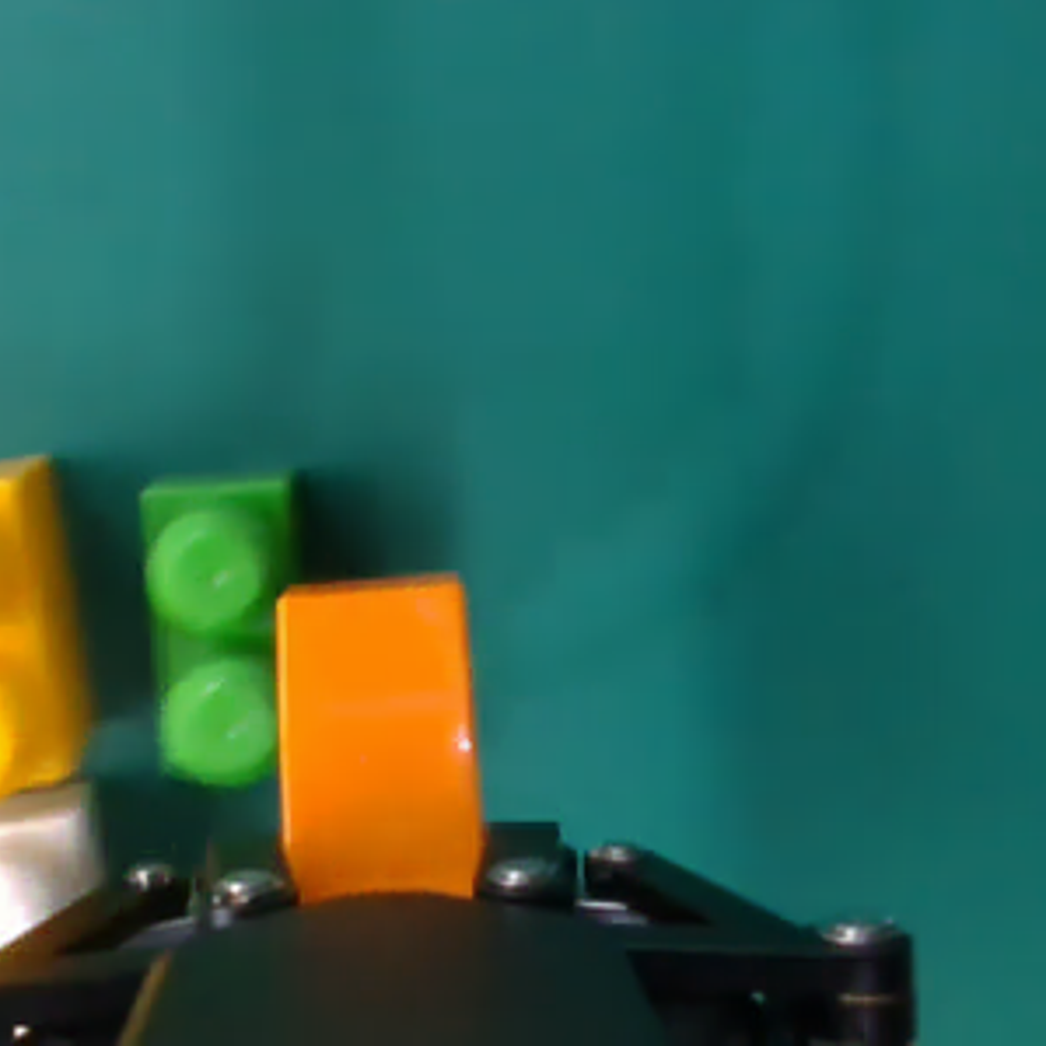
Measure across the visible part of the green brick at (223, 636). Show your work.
True span ≈ 6.3 cm
Edges: (216, 482), (230, 786)
Apparent span = √((230 - 216)² + (786 - 482)²) = 304 px
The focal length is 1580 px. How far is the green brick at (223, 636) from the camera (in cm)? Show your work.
Distance from the camera = focal length · true span / apparent span = 1580 · 6.3 / 304 = 32.7 cm
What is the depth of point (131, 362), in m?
0.347
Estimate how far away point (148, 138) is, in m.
0.340
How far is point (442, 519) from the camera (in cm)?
35.5
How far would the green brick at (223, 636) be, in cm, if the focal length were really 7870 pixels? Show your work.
Distance from the camera = focal length · true span / apparent span = 7870 · 6.3 / 304 = 163.1 cm
